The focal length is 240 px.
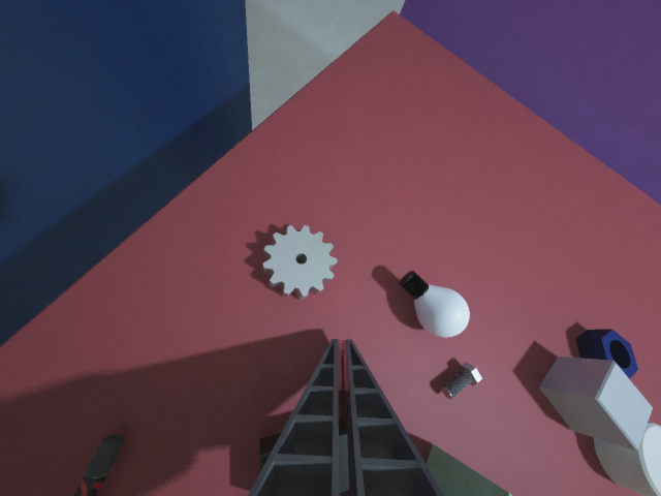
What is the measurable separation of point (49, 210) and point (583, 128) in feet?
2.575

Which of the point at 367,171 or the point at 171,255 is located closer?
the point at 171,255

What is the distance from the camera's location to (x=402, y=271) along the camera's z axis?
18.0 centimetres

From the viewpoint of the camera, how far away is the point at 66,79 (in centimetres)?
26.6

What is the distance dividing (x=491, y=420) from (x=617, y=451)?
8.8 centimetres

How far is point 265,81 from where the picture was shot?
1391 mm

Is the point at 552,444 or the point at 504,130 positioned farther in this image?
the point at 504,130

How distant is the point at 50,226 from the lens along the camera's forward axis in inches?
13.60

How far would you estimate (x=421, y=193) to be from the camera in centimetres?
21.2

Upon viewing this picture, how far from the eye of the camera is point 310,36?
1.626 metres

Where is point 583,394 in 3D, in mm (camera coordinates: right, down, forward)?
(161, 93, 153)

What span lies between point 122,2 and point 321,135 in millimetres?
296

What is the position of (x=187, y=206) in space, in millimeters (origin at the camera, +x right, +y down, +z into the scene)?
(-93, -27, 155)

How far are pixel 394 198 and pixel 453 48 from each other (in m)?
0.344

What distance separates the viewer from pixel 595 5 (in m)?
0.277

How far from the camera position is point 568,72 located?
328 millimetres

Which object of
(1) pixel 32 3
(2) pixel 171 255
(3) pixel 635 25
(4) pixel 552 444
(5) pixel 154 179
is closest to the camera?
(2) pixel 171 255
